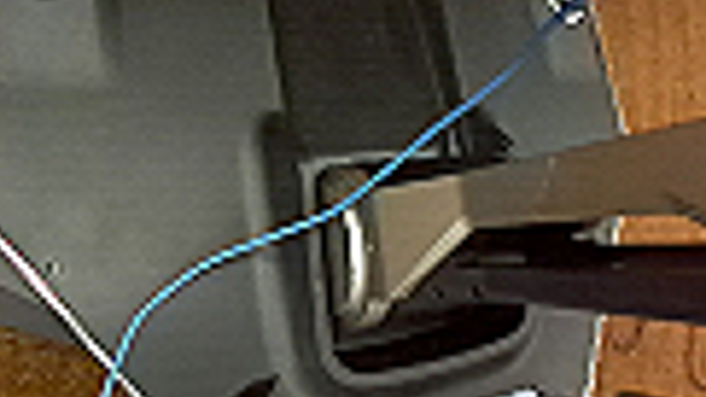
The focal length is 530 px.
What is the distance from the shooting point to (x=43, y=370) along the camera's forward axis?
63.9 centimetres

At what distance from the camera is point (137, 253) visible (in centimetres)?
40.1

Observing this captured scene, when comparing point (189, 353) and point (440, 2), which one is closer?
point (189, 353)

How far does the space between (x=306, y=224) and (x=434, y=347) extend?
0.178 m

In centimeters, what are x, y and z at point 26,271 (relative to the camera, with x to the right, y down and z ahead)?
(-22.2, 4.9, 36.5)

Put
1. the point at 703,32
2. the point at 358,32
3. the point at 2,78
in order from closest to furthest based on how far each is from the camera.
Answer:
the point at 2,78
the point at 358,32
the point at 703,32

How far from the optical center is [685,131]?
0.568 feet

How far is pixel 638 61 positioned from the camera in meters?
1.064

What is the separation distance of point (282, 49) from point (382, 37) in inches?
4.34

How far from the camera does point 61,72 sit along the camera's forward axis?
0.390m

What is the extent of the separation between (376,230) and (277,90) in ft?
0.557

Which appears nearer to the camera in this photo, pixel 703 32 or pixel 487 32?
pixel 487 32

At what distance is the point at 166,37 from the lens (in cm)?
42.2

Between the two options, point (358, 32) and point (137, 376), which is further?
point (358, 32)

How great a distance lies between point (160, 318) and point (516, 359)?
12.68 inches

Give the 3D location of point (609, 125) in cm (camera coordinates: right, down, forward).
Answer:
(30.1, -8.6, 61.1)

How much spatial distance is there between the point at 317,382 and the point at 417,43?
1.152 feet

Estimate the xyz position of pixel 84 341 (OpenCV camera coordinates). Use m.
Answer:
(-0.188, 0.100, 0.379)

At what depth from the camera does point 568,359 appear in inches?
20.93

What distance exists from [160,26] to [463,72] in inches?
11.41

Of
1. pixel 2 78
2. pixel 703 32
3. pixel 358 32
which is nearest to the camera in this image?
pixel 2 78

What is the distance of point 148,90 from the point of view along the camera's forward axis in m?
0.412

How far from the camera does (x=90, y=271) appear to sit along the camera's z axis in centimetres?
38.8
